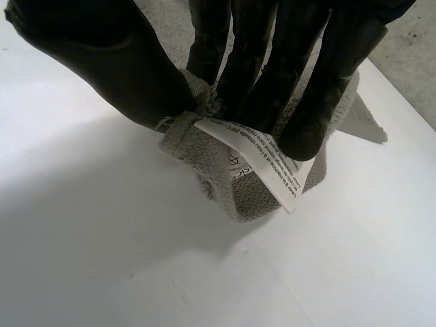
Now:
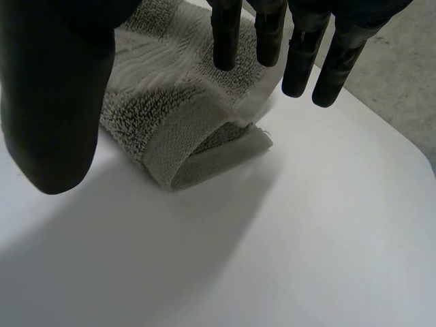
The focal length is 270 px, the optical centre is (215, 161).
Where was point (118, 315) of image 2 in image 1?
out of view
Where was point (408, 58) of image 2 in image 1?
out of view
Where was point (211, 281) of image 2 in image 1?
out of view
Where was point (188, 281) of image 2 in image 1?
out of view
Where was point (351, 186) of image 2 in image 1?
out of view
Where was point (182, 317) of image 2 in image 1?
out of view
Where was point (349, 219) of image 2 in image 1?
out of view
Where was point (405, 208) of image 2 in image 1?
out of view
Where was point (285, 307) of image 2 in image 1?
out of view
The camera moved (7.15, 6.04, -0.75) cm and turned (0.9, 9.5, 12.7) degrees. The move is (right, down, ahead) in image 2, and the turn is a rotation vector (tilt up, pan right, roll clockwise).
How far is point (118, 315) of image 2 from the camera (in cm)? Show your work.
Match in image 1: out of view, so can't triangulate
Estimated depth ≈ 10.8 cm
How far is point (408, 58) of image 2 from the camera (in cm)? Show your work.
Match in image 1: out of view, so can't triangulate
Estimated depth ≈ 51.0 cm
